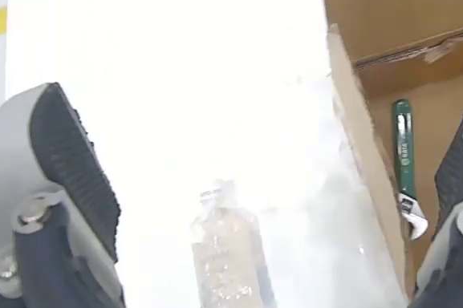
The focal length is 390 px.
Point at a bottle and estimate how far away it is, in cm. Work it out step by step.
Position in the image: (235, 292)
Endpoints: (195, 271), (265, 260)
Size in pixels = √((265 − 195)² + (271 − 260)²) = 71 px
Actual size ≈ 7.9 cm
Depth = focal length × actual size / size in pixels = 390 × 7.9 / 71 = 43.4 cm
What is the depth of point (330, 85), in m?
0.473
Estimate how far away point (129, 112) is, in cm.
50.5
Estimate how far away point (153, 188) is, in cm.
47.9
